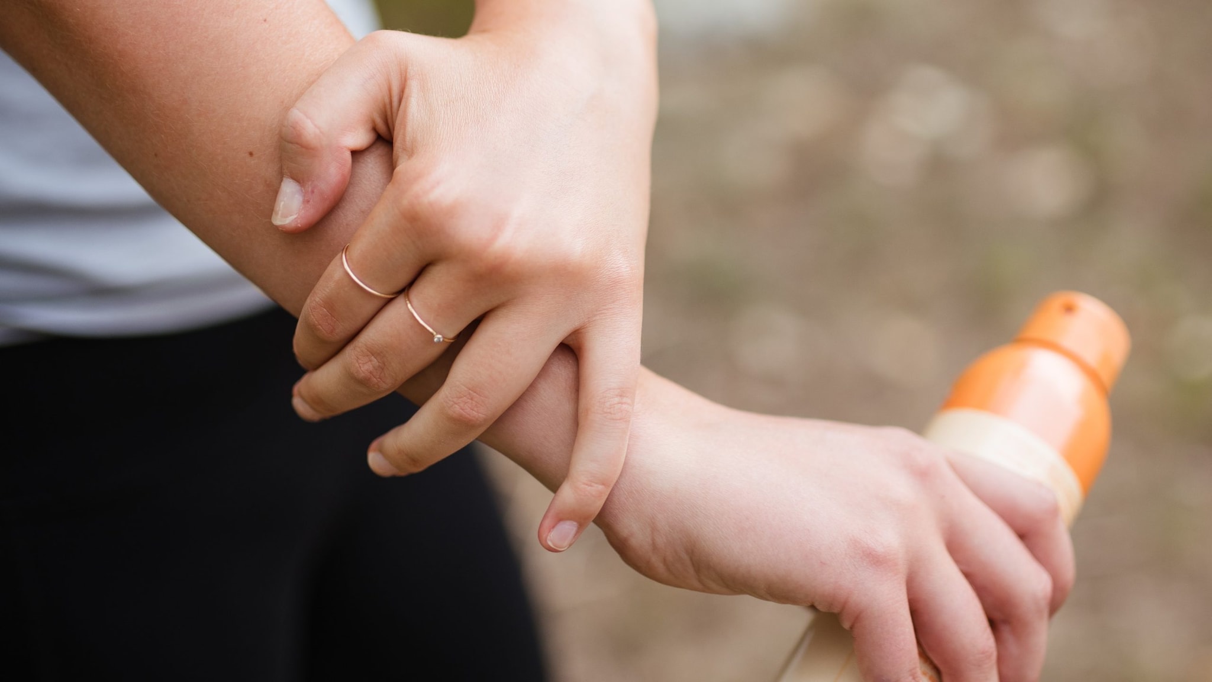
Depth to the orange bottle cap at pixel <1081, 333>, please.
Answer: 0.443m
